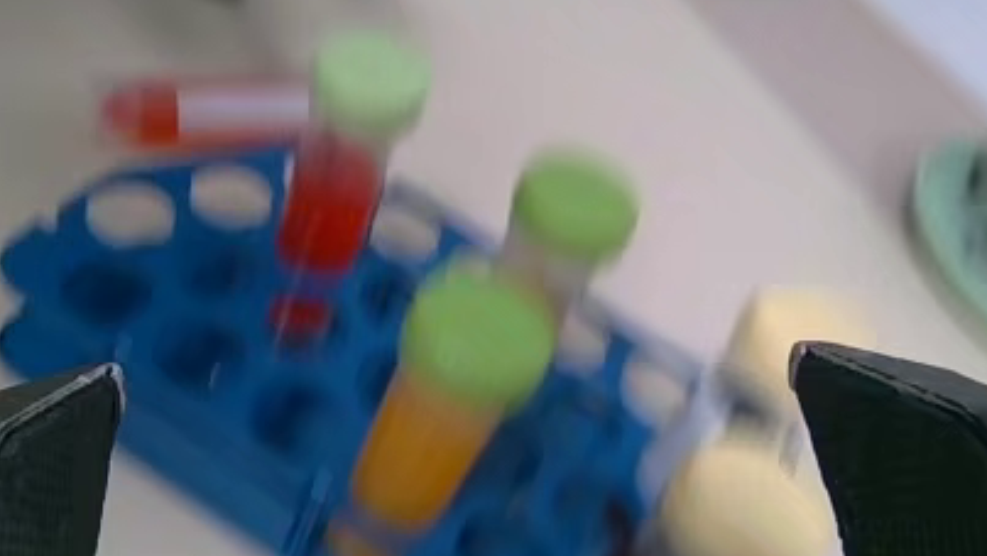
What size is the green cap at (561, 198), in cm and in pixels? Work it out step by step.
Real span ~ 3.3 cm
Edge pixels: (521, 185), (635, 223)
Span in pixels = sqrt((635 - 521)**2 + (223 - 185)**2) = 120 px
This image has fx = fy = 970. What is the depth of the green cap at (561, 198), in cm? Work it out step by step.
Distance = focal length * real span / span in pixels = 970 * 3.3 / 120 = 26.7 cm
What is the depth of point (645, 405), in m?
0.361
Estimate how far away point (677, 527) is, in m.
0.222
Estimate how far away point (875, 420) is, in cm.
8.7
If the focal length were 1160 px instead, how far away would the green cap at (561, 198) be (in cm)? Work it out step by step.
Distance = focal length * real span / span in pixels = 1160 * 3.3 / 120 = 31.9 cm
